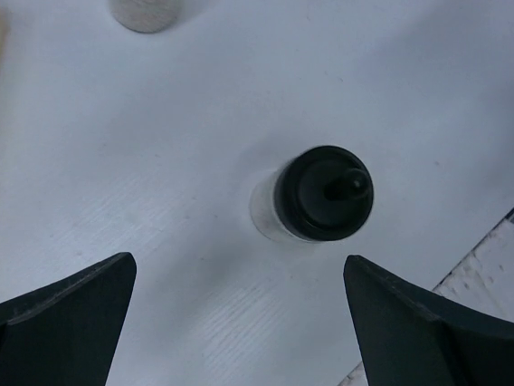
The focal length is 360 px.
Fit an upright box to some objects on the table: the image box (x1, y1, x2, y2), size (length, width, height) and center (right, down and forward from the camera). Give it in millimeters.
white cylindrical container: [250, 146, 374, 244]; [57, 54, 146]; [35, 6, 254] mm

